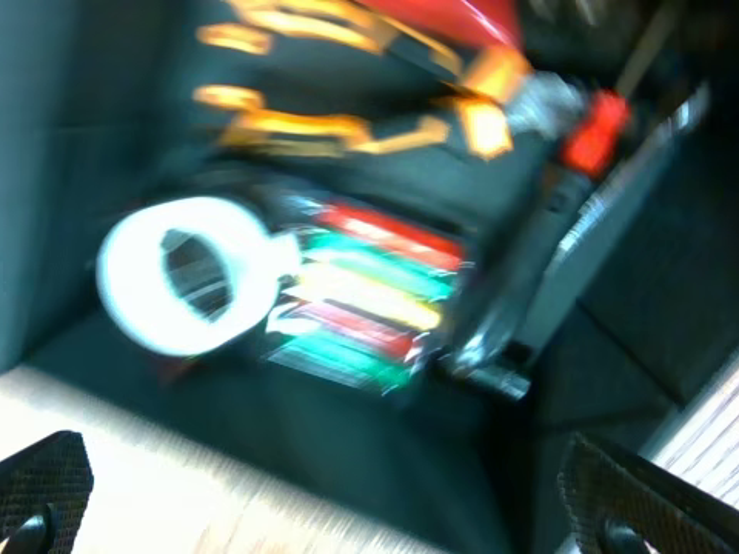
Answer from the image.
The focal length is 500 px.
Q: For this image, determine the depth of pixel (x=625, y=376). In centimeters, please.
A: 15.9 cm
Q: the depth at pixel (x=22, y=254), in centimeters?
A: 13.5 cm
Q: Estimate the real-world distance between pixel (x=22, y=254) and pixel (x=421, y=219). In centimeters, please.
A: 13.7 cm
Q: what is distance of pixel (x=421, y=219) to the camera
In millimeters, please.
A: 200 mm
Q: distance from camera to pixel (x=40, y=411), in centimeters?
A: 25.0 cm
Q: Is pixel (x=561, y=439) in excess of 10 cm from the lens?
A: yep
